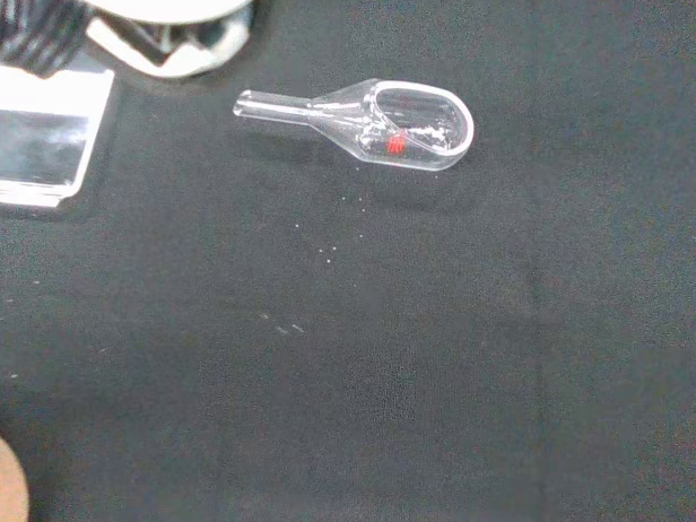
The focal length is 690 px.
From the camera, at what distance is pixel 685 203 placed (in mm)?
320

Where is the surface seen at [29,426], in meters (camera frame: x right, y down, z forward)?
(-0.123, 0.064, 0.269)

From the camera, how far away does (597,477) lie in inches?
10.62

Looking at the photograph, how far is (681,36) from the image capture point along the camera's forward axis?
1.177ft

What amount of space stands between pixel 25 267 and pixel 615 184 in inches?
10.52

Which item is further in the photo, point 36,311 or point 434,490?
point 36,311

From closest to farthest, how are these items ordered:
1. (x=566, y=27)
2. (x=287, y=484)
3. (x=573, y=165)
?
(x=287, y=484) < (x=573, y=165) < (x=566, y=27)

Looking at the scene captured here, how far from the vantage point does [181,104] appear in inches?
13.32

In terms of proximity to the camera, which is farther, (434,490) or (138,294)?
(138,294)

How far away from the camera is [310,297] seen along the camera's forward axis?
29.2 centimetres

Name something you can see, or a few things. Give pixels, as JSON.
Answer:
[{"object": "small glass scoop", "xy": [377, 123]}]

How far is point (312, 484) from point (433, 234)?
120mm

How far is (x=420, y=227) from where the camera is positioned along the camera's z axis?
0.312 m

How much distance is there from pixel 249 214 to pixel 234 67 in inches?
3.34

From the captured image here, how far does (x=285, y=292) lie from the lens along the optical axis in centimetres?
29.2

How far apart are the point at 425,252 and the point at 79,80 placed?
19.0 cm

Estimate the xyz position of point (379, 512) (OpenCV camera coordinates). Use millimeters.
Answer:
(12, 95, 261)

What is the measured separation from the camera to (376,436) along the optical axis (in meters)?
0.273
